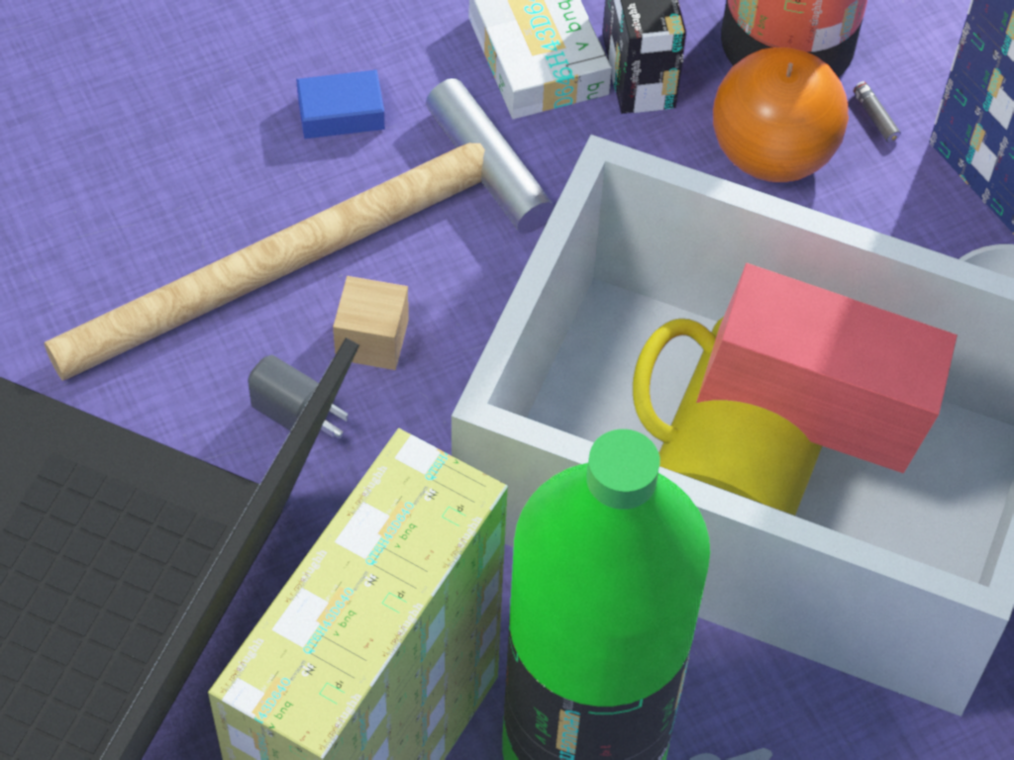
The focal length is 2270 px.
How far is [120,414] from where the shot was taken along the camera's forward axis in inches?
51.67

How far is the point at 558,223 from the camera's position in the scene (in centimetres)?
124.4

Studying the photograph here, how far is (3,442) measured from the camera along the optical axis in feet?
4.22

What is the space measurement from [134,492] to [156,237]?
184 mm

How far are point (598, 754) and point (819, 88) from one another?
460mm

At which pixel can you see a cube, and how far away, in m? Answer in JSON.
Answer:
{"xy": [372, 321], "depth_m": 1.307}

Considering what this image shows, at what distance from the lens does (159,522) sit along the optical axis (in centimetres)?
126.1

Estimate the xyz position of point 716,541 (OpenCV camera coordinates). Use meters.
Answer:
(0.109, 0.084, 1.176)

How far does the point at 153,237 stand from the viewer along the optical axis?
4.520 feet

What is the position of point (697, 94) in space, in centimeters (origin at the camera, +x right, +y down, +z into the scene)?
(12.2, -18.2, 144.6)

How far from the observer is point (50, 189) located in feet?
4.58

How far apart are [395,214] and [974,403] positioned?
36.2 centimetres

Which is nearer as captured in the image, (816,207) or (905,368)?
(905,368)

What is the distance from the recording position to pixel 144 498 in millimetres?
1269

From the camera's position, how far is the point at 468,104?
4.609 ft

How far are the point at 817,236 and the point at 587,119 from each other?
23.8 cm

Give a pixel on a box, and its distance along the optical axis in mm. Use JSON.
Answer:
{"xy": [645, 51], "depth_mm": 1386}

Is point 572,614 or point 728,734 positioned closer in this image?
point 572,614
